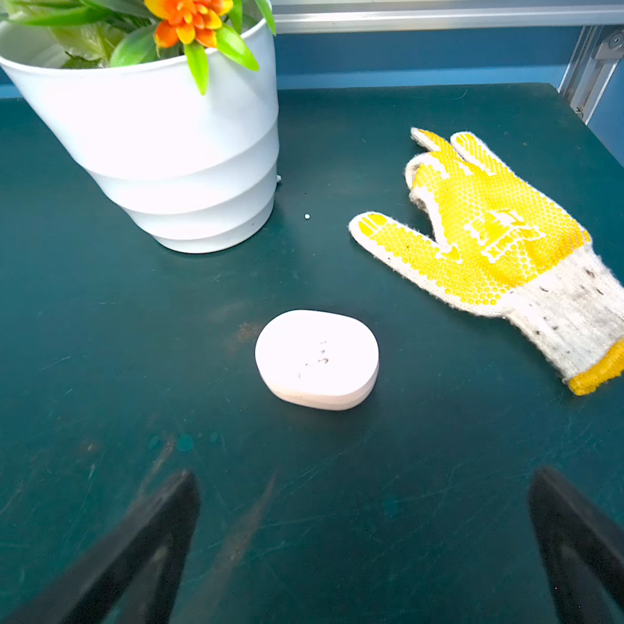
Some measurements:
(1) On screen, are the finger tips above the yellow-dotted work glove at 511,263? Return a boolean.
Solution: False.
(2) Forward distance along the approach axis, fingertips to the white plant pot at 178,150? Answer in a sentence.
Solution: Projected onto the approach axis, the distance from the fingertips to the white plant pot at 178,150 comes to 12.9cm.
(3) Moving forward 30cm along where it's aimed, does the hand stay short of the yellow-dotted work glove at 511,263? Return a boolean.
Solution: False
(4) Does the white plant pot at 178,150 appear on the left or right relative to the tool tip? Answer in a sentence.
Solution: To reach the white plant pot at 178,150, the hand has to go left.
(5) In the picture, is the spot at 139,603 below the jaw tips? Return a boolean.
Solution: True.
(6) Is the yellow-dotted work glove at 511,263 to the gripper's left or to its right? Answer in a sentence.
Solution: To line up with the yellow-dotted work glove at 511,263, the gripper must shift right.
